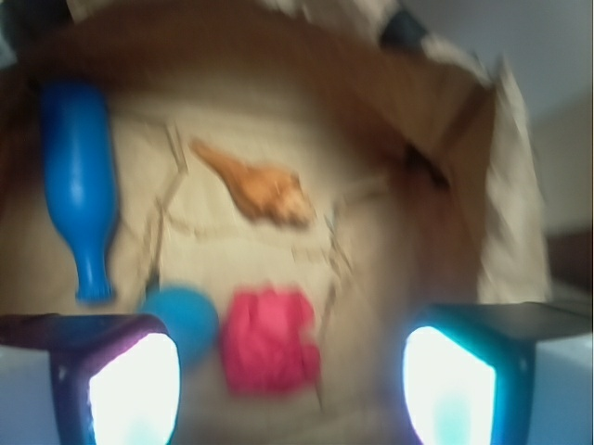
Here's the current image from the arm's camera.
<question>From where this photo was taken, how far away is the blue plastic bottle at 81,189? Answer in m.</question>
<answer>It's roughly 0.145 meters from the lens.</answer>
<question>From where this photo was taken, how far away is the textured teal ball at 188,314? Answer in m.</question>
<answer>It's roughly 0.141 meters from the lens.</answer>
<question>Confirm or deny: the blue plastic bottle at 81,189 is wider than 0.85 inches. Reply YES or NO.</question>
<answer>YES</answer>
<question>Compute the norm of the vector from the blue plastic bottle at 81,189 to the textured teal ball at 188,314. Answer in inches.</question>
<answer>3.2 inches</answer>
